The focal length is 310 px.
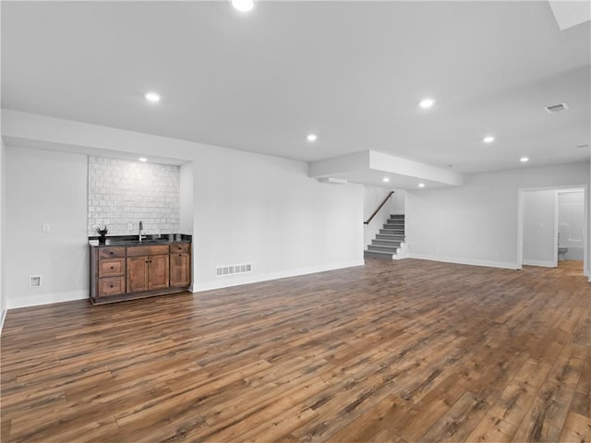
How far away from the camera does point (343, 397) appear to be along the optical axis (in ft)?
7.31

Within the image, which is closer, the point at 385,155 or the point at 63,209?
the point at 63,209

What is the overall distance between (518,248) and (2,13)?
994 centimetres

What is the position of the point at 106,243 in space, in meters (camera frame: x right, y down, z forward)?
(-3.05, 0.35, 4.96)

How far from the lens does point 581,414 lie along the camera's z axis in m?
2.05

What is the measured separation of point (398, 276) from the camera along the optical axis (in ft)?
22.8

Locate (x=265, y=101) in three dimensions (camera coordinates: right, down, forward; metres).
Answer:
(-0.34, -1.36, 3.49)

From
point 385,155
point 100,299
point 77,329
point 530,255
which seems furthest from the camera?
point 530,255

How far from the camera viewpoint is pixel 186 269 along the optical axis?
5.45 metres

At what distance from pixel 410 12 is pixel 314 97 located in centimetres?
149

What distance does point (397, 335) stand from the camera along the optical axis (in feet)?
11.2

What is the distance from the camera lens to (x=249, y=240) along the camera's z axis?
6.22 meters

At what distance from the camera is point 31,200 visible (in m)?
4.51

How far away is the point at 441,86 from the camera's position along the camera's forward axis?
10.0ft

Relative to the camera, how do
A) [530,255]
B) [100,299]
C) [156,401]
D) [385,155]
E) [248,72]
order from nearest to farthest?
[156,401], [248,72], [100,299], [385,155], [530,255]

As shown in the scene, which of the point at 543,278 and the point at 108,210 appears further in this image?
the point at 543,278

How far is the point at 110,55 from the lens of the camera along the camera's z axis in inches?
98.9

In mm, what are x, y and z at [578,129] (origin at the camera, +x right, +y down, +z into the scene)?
(4118, -1337, 4469)

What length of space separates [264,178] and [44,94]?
380cm

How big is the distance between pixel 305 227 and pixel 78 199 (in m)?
4.39

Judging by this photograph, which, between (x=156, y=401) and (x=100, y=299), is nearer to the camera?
(x=156, y=401)

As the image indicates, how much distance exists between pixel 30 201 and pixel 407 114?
5.44 metres

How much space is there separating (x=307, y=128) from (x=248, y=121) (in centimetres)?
87
